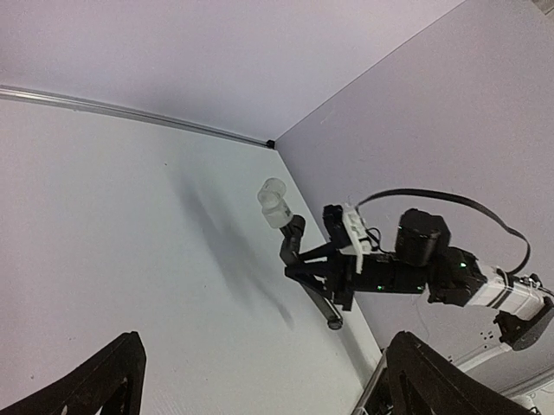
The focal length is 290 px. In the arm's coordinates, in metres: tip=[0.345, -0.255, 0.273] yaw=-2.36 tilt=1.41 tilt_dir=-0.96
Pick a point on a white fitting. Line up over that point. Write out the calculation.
White fitting: at (275, 203)
Spot straight below the gripper: (78, 394)
Error right in the image ≈ 0.135 m
Error up in the image ≈ 0.300 m
Image right, in the arm's axes = (cos(yaw), sin(yaw)) = (cos(-2.36), sin(-2.36)) = (-0.710, -0.704)
Image up, in the arm's axes = (-sin(yaw), cos(yaw)) = (0.704, -0.710)
Move = error right × image right + error up × image up = 0.135 × (-0.710, -0.704) + 0.300 × (0.704, -0.710) = (0.115, -0.308) m
New position = tip + move = (0.345, -0.255) + (0.115, -0.308) = (0.460, -0.563) m
Length of the move = √(0.115² + (-0.308)²) = 0.329 m
Lined up to begin with (within 0.02 m)? 0.329 ≥ 0.02, so no
